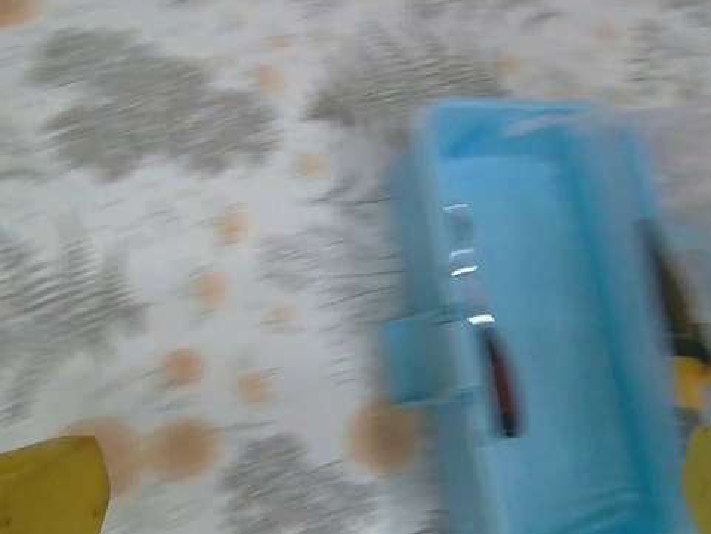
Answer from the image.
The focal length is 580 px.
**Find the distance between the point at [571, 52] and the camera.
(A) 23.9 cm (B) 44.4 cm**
B

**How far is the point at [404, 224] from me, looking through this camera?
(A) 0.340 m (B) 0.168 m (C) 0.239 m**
A

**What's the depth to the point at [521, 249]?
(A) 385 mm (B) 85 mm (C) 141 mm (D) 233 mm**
A

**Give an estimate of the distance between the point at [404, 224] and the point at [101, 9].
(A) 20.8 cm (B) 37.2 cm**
A

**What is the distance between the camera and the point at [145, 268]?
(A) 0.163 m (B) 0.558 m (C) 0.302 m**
C

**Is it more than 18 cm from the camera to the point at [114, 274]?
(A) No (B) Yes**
B

